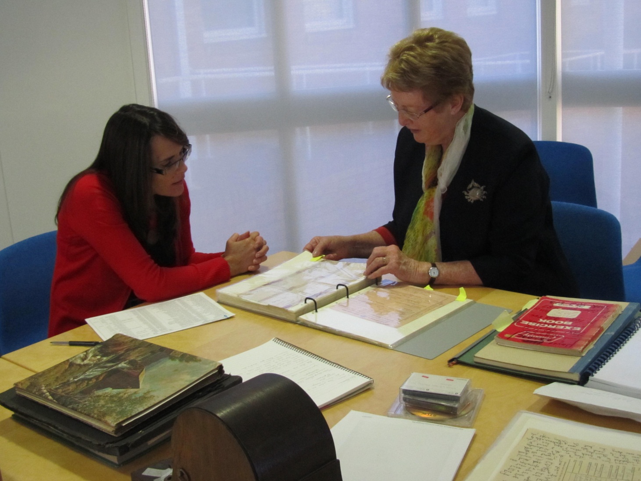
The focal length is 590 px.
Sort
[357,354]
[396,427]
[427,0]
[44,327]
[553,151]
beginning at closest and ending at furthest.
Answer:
[396,427], [357,354], [44,327], [553,151], [427,0]

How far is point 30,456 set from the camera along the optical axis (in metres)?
0.97

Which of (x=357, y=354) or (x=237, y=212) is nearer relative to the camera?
(x=357, y=354)

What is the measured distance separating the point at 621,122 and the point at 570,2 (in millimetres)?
722

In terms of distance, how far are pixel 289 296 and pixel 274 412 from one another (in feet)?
2.93

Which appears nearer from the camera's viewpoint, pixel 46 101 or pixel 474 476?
pixel 474 476

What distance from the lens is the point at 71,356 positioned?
4.57 ft

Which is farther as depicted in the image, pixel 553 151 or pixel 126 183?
pixel 553 151

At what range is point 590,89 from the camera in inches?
131

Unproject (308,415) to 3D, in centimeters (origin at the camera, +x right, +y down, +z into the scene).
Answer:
(-1, 22, 74)

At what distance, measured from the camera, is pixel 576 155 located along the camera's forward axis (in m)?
2.84

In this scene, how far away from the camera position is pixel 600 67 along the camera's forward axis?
129 inches

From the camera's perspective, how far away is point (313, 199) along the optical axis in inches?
141

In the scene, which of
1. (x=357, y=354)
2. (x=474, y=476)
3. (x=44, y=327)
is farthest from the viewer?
(x=44, y=327)

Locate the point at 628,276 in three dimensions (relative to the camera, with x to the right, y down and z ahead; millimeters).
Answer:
(1302, 150, 2506)

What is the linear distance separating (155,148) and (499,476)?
1.40 meters

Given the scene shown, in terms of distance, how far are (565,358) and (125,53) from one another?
2.73 meters

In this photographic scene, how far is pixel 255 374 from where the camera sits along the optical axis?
119 centimetres

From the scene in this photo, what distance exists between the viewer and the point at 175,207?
2.06 m

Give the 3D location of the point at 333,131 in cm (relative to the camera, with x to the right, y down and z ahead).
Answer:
(8, -64, 350)

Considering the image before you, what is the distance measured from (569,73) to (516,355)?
2.71 m

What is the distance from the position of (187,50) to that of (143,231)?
65.0 inches

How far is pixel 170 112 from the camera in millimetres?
3250
